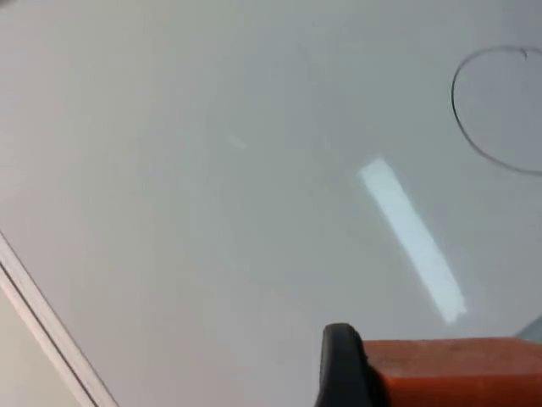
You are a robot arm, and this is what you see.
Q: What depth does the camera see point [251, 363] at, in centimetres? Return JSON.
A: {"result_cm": 31.7}
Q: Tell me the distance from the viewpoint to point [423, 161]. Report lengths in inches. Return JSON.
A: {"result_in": 13.5}
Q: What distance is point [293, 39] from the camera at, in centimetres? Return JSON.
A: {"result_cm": 35.1}
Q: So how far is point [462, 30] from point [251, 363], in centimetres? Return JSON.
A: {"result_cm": 26.2}
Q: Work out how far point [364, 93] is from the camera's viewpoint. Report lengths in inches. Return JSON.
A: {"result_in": 13.6}
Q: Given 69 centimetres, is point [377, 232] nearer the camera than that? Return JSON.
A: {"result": true}
